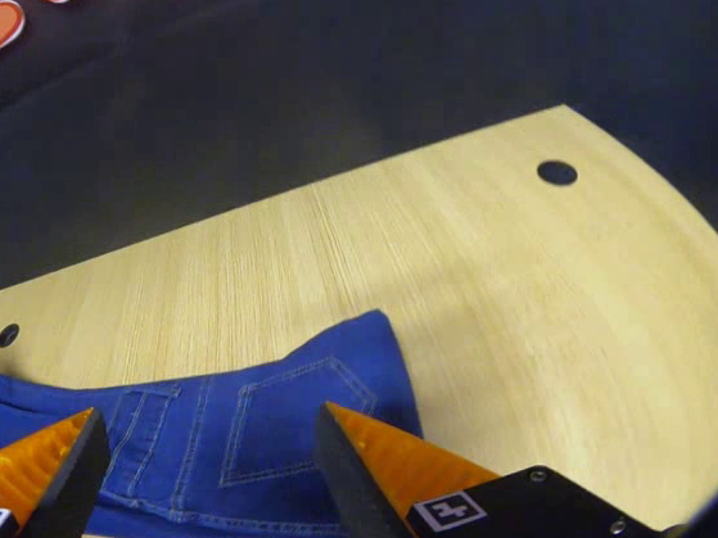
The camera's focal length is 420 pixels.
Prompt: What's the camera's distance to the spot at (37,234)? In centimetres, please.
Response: It's 49.0 centimetres away.

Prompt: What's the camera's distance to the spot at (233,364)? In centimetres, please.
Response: It's 40.9 centimetres away.

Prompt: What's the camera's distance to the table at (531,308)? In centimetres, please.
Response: It's 39.0 centimetres away.

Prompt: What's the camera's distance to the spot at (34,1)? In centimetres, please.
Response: It's 22.0 centimetres away.

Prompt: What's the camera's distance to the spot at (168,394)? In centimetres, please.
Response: It's 37.4 centimetres away.

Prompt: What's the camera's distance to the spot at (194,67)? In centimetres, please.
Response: It's 36.2 centimetres away.

